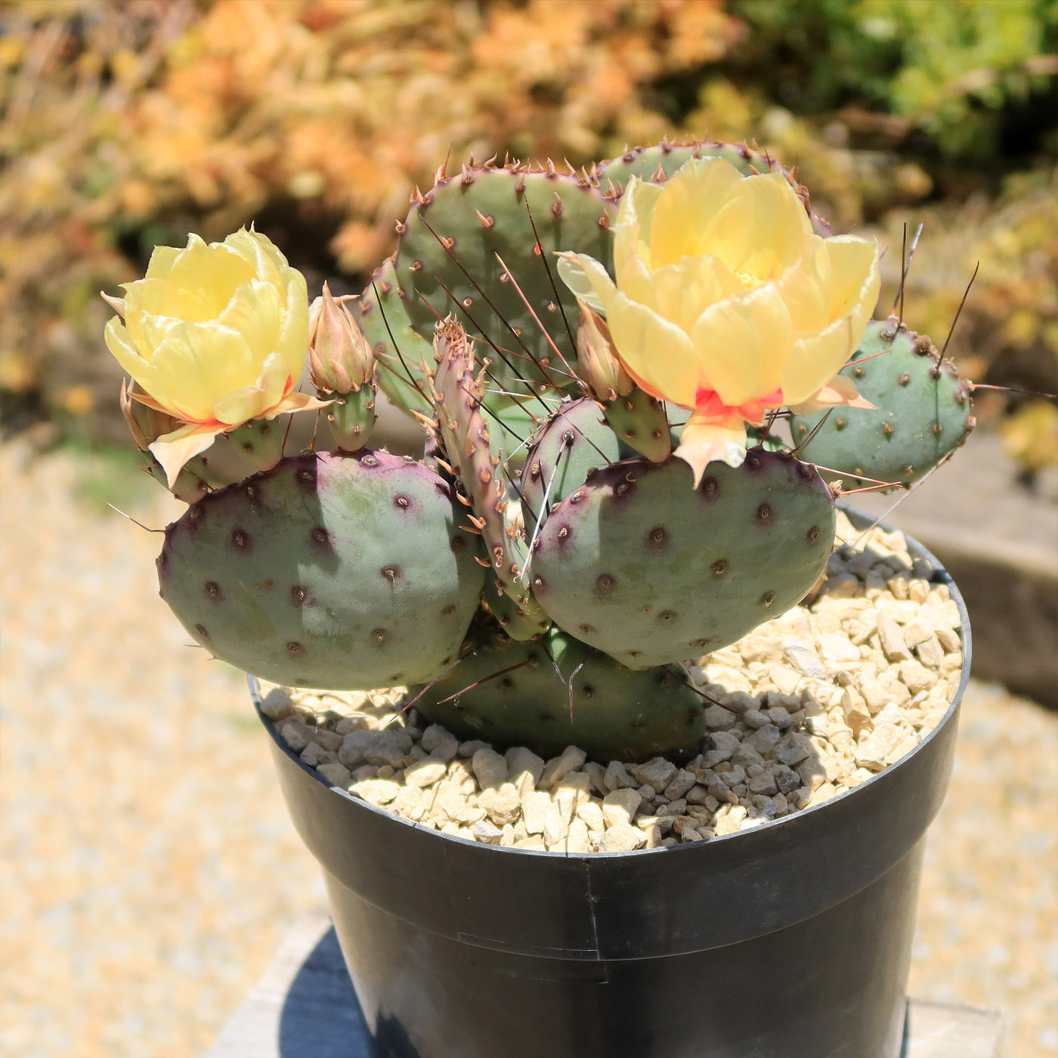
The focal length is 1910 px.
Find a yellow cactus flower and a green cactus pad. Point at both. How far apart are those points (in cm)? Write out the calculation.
Yellow cactus flower: at (730, 301), depth ≈ 35.6 cm
Green cactus pad: at (326, 573), depth ≈ 42.0 cm
Gap in the image plane ≈ 9.7 cm
Depth gap = 42.0 − 35.6 = 6.4 cm
Total distance = √(gap in the image plane² + depth gap²) = √(9.7² + 6.4²) = 11.6 cm
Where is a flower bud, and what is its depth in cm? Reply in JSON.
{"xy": [338, 348], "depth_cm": 41.5}
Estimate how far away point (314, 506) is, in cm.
41.7
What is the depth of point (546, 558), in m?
0.404
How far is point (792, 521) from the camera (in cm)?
39.7
